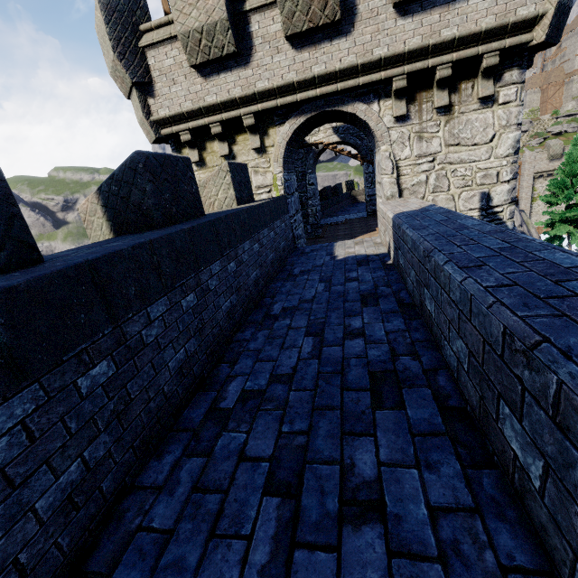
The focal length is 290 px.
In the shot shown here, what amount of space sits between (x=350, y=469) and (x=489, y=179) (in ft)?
28.6

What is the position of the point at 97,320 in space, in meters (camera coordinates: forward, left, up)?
(2.11, 1.40, -0.23)

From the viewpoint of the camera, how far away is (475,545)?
153 cm

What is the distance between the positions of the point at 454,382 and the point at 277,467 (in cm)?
173

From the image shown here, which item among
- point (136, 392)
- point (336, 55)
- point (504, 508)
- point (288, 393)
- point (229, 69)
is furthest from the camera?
point (229, 69)

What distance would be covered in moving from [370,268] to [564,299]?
178 inches

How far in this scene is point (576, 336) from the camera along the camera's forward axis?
1.36 m

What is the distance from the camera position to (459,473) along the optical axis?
188 cm

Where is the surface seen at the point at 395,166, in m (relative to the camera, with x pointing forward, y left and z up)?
(8.00, -2.94, 3.39)

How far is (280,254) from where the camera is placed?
24.5 ft

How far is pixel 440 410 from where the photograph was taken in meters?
2.41

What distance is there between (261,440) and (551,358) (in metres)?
2.04

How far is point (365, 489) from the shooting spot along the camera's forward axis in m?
1.91

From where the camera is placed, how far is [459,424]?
2248 mm

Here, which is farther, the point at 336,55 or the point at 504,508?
the point at 336,55

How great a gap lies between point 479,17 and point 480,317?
8146 mm

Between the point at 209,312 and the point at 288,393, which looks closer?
the point at 288,393

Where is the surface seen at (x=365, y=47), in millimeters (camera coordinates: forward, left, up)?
(6918, -1827, 5783)

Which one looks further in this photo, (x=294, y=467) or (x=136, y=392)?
(x=136, y=392)

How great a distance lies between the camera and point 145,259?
2.66m

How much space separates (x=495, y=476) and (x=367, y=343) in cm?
177

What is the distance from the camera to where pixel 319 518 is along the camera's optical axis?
5.82ft

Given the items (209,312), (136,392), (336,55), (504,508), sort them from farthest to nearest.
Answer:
(336,55) > (209,312) > (136,392) > (504,508)
